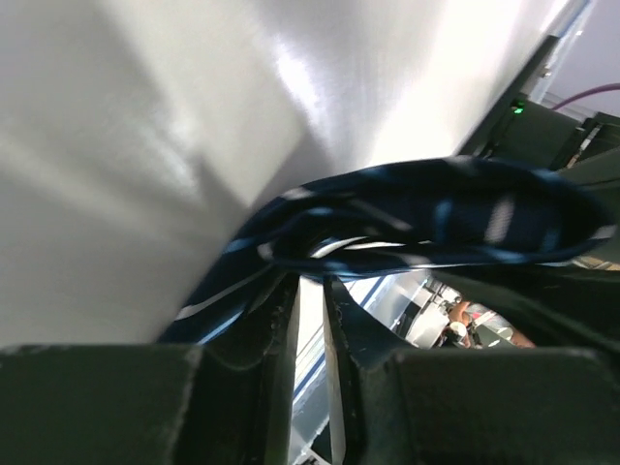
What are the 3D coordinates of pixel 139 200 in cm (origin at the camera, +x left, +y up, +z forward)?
(3.6, 0.6, 7.8)

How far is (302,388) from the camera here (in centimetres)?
32.4

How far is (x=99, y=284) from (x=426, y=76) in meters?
0.154

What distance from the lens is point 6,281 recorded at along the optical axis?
0.064m

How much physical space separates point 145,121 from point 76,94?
1.3 cm

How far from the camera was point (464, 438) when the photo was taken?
2.8 centimetres

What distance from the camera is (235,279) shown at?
0.404 feet

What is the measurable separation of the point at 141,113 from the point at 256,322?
53mm

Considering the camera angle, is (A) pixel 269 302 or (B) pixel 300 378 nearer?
(A) pixel 269 302

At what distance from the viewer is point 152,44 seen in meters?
0.062

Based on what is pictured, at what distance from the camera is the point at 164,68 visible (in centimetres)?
6.6

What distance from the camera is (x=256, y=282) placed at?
0.129m

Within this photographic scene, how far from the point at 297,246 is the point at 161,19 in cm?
8.4

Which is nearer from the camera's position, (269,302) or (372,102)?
(269,302)

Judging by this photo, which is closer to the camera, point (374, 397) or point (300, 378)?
point (374, 397)

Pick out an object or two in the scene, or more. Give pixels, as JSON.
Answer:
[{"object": "navy tie", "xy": [436, 208]}]

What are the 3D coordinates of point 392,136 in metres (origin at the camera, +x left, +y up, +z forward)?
(-0.038, 0.044, 0.176)

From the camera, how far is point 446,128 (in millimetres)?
250
